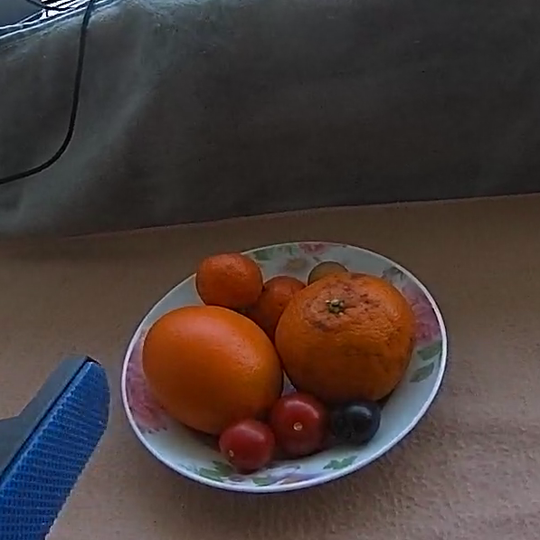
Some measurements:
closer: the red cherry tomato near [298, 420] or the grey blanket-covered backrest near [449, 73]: The red cherry tomato
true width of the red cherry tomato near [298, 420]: 1 inch
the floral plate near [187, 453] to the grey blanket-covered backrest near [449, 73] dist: 11 inches
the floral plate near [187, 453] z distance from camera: 10 inches
